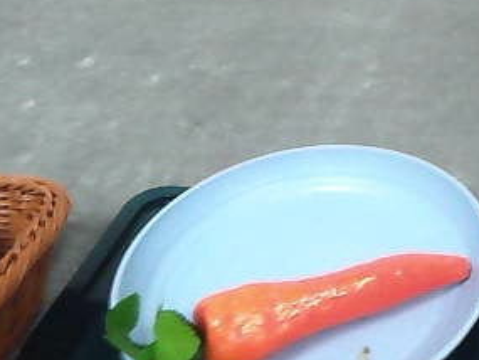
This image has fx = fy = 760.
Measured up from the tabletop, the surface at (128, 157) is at 0.0 cm.
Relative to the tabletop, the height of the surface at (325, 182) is 2.0 cm.
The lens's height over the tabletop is 29.8 cm.
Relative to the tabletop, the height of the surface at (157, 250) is 2.5 cm.
